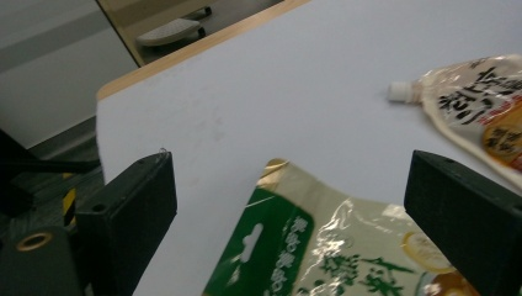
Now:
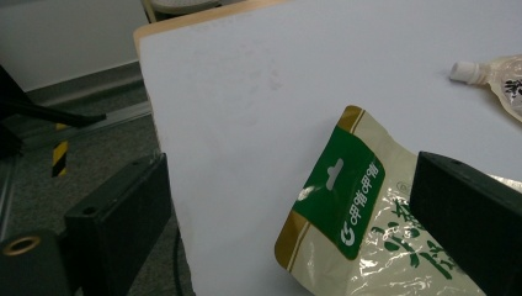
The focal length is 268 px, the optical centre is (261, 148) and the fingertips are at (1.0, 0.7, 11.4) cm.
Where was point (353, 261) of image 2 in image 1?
out of view
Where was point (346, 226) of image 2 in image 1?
[268, 294]
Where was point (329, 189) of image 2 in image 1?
[244, 261]
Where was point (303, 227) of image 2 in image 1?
out of view
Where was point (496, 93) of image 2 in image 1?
[430, 111]
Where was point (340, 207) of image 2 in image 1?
[259, 277]
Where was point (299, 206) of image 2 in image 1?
[211, 287]
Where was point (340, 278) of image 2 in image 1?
out of view
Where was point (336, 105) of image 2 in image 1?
[268, 152]
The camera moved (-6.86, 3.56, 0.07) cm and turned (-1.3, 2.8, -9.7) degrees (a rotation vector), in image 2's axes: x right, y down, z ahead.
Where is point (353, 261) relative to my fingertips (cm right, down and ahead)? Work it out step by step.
Same point in image 1: out of view, so can't triangulate
Estimated depth: about 15.4 cm
Right of the camera: about 5.4 cm
Down from the camera: about 6.6 cm
From the fingertips = (right, down, depth) - fingertips = (5.4, 6.6, 15.4) - (1.0, 0.7, 11.4) = (4.4, 5.9, 4.0) cm
Would closing now pinch that exact spot? no
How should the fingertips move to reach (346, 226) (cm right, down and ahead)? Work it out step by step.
Same point in image 1: (268, 294)
Lens distortion: small
With the camera's turn undone = (268, 294) rotated by (1.3, -2.8, 9.7) degrees = (231, 285)
Disparity in x = 231 - 346 = -115 px
Pixels from centre = 231 - 261 = -30 px
Depth = (focal length * move right - pixels from centre * move ahead) / disparity = (268 * (-6.86) - (-30) * 0.07) / (-115) = (-1838.48 - (-2.1)) / (-115) = -1836.38 / (-115) = 16.0 cm
Right of the camera = (x - centre x) * depth / focal length = (346 - 261) * 16.0 / 268 = 5.1 cm
Down from the camera = (y - centre y) * depth / focal length = (226 - 148) * 16.0 / 268 = 4.7 cm
From the fingertips = (right, down, depth) - fingertips = (5.1, 4.7, 16.0) - (1.0, 0.7, 11.4) = (4.1, 4.0, 4.6) cm
Would closing now pinch that exact spot? no
